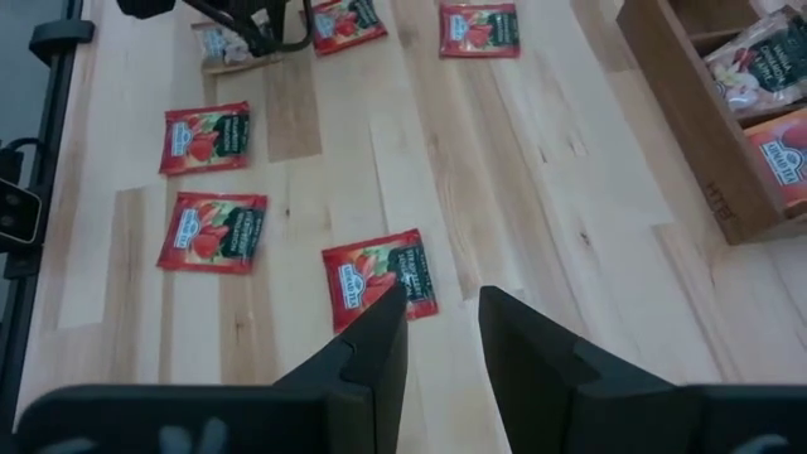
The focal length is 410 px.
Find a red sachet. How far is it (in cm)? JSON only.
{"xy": [377, 280], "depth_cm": 29.9}
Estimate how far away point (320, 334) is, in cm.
28.8
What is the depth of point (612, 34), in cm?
38.9
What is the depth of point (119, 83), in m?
0.386
